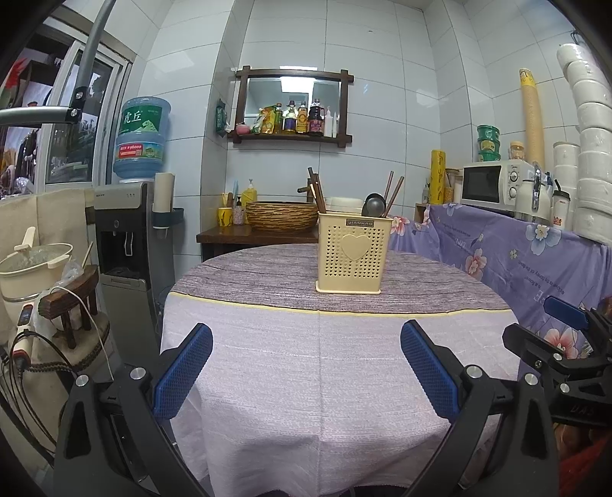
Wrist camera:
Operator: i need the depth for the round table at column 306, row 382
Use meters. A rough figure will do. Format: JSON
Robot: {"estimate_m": 0.22}
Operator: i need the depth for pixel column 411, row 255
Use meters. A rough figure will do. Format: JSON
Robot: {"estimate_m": 0.77}
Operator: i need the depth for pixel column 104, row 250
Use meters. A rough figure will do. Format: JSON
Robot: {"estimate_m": 0.78}
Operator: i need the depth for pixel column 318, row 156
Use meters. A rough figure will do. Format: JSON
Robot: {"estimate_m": 1.38}
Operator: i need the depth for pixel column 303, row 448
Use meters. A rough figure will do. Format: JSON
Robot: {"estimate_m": 0.15}
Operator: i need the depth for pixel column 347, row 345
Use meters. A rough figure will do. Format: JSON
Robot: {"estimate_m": 0.29}
